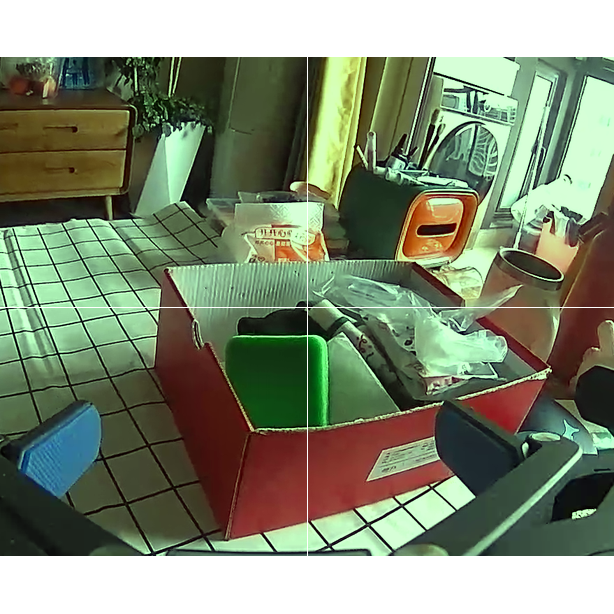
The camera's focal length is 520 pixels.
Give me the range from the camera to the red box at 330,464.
About 32.8cm.
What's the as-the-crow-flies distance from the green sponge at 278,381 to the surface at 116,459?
About 14.5cm.
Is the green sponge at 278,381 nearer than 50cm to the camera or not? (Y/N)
Y.
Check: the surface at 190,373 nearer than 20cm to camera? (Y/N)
N.
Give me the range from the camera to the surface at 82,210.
About 185.5cm.
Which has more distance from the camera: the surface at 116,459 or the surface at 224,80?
The surface at 224,80.
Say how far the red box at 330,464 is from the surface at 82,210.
About 181.9cm.
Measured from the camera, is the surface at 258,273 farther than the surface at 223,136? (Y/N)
N.
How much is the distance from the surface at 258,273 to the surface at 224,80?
About 168.2cm.
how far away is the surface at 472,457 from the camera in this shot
About 11.8cm.
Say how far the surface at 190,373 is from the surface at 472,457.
About 29.3cm.
